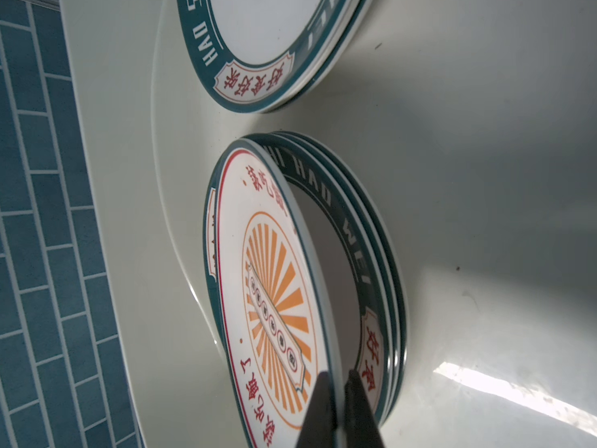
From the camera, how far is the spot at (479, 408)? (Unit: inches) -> 4.1in
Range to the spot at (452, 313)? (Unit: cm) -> 10.8cm
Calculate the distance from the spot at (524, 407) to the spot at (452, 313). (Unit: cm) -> 3.9cm
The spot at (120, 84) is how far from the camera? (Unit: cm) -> 22.0cm
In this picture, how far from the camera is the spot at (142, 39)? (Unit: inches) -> 8.7in
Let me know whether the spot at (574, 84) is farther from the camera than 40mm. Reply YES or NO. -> YES
